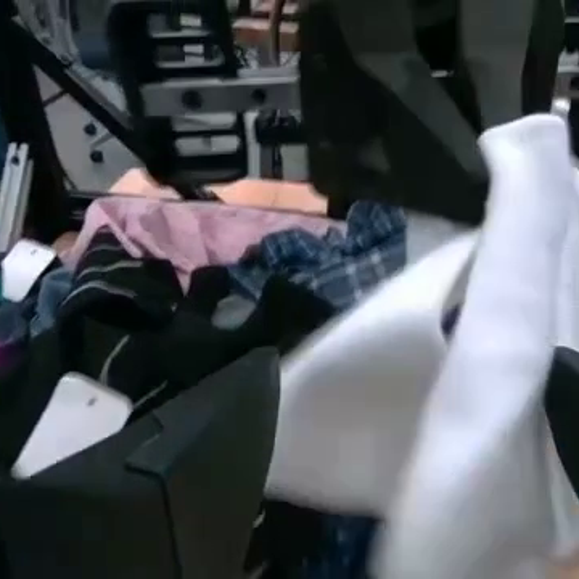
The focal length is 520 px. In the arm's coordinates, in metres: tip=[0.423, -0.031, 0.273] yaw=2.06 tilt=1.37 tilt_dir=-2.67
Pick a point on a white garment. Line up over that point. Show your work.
White garment: pixel (496, 306)
Where the gripper would land: (415, 377)
Gap right in the image: about 0.013 m
Gap up in the image: about 0.000 m
Image right, in the arm's axes = (cos(yaw), sin(yaw)) = (cos(2.06), sin(2.06)) = (-0.470, 0.883)
Image up, in the arm's axes = (-sin(yaw), cos(yaw)) = (-0.883, -0.470)
Move = gap right * image right + gap up * image up = 0.013 * (-0.470, 0.883) + 0.000 * (-0.883, -0.470) = (-0.006, 0.011) m
Goal = tip + move = (0.423, -0.031) + (-0.006, 0.011) = (0.417, -0.020) m
Distance to move = sqrt((-0.006)^2 + 0.011^2) = 0.013 m
Lined up before the move (within 0.02 m)? 0.013 < 0.02, so yes
